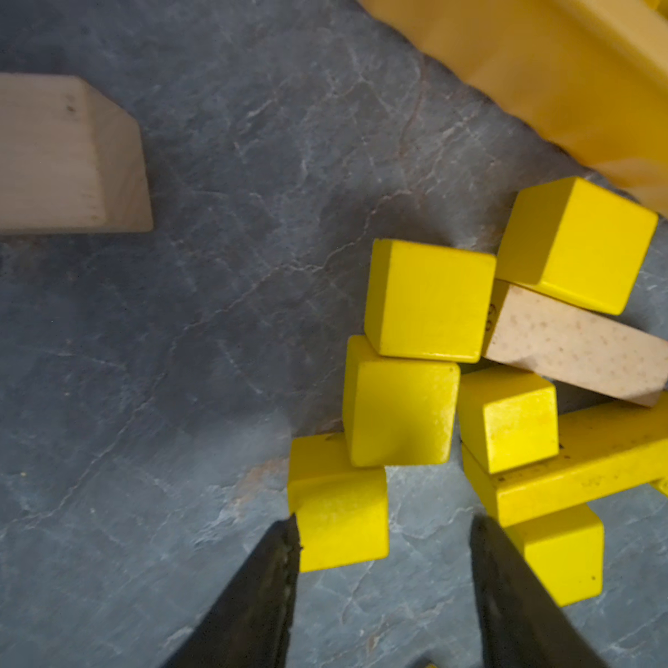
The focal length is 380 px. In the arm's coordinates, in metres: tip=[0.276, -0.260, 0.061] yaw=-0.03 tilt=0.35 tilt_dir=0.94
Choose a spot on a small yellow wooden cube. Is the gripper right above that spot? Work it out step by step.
Small yellow wooden cube: pixel (339, 508)
Spot straight below the gripper: (364, 498)
Error right in the picture ~ -0.008 m
Error up in the picture ~ -0.002 m
Picture right, in the arm's axes = (cos(yaw), sin(yaw)) = (cos(-0.03), sin(-0.03)) = (1.000, -0.030)
Picture up, in the arm's axes = (-sin(yaw), cos(yaw)) = (0.030, 1.000)
Move = error right * picture right + error up * picture up = -0.008 * (1.000, -0.030) + (-0.002) * (0.030, 1.000) = (-0.008, -0.002) m
Goal = tip + move = (0.276, -0.260) + (-0.008, -0.002) = (0.268, -0.262) m
Distance to move = sqrt((-0.008)**2 + (-0.002)**2) = 0.008 m
Lined up (within 0.02 m)? 0.008 < 0.02, so yes
